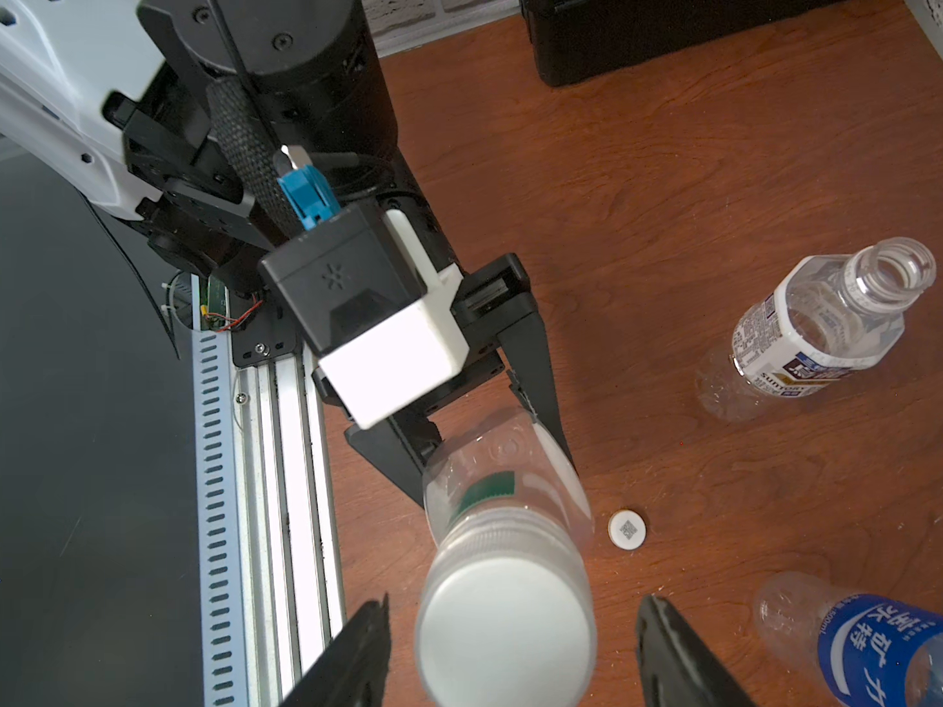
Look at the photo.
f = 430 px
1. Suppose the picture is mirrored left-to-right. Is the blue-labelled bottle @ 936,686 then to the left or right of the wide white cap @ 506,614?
left
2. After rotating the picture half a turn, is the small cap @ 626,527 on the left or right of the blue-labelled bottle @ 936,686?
right
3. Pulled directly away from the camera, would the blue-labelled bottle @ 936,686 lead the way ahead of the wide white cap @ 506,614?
yes
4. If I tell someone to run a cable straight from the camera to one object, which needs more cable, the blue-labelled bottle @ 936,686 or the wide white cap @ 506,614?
the blue-labelled bottle
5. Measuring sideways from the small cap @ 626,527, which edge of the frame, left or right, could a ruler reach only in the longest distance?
left
